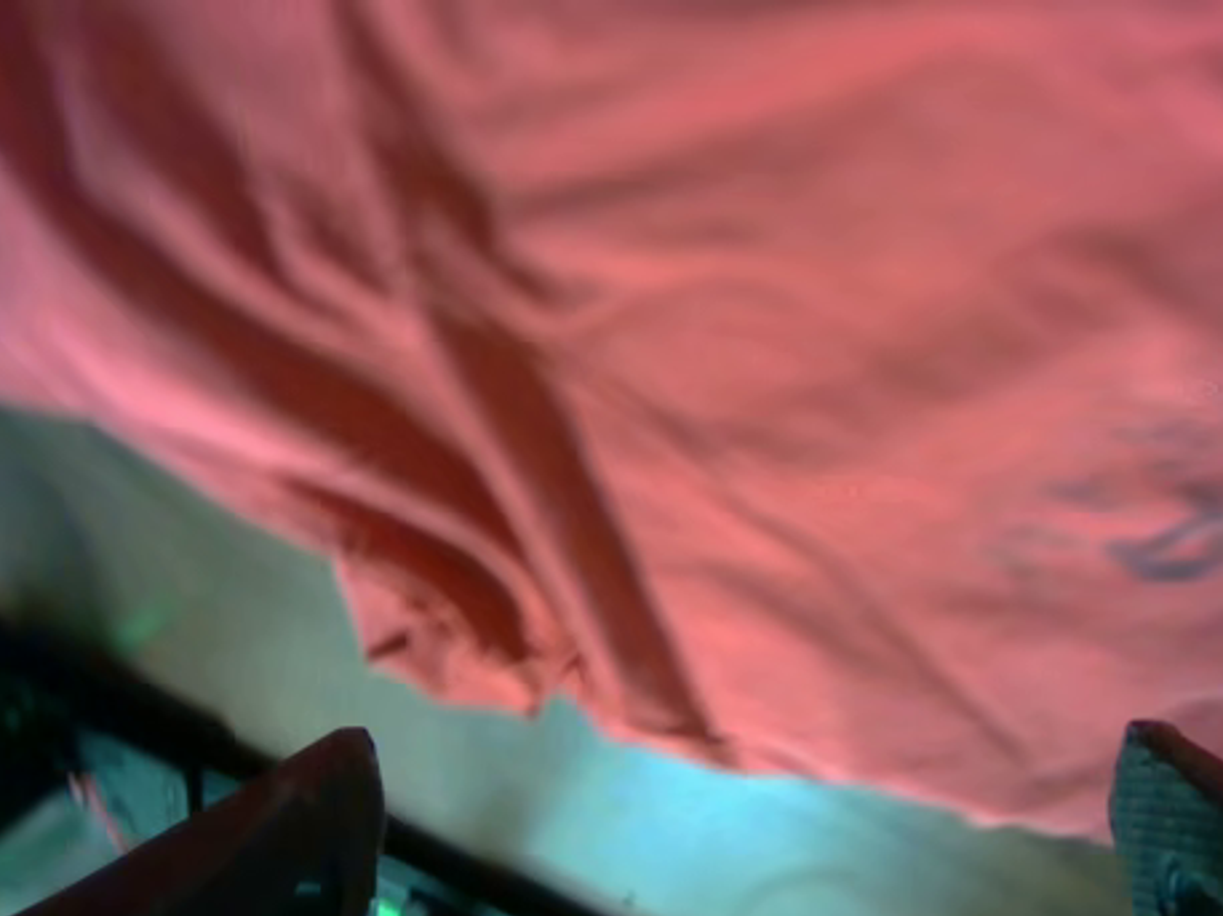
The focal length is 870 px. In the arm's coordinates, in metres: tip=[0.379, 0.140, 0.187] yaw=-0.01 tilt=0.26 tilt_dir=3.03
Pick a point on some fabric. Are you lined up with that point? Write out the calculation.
Fabric: pixel (898, 388)
Where the gripper would land: (908, 347)
Error right in the image ≈ -0.003 m
Error up in the image ≈ -0.013 m
Image right, in the arm's axes = (cos(yaw), sin(yaw)) = (cos(-0.01), sin(-0.01)) = (1.000, -0.010)
Image up, in the arm's axes = (-sin(yaw), cos(yaw)) = (0.010, 1.000)
Move = error right × image right + error up × image up = -0.003 × (1.000, -0.010) + (-0.013) × (0.010, 1.000) = (-0.003, -0.013) m
New position = tip + move = (0.379, 0.140) + (-0.003, -0.013) = (0.376, 0.127) m
Distance to move = √((-0.003)² + (-0.013)²) = 0.013 m
Lined up (within 0.02 m)? 0.013 < 0.02, so yes
